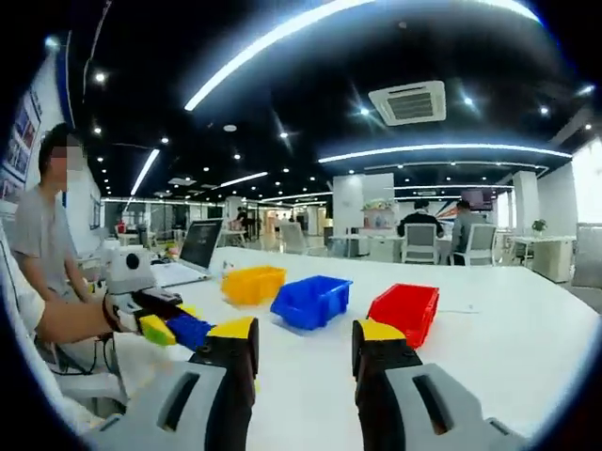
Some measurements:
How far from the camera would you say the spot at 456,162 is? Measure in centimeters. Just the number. 375.4
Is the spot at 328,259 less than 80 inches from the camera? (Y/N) Y
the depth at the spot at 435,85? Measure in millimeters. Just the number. 1354
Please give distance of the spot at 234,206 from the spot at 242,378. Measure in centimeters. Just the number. 556.6
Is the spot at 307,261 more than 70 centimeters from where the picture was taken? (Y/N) Y
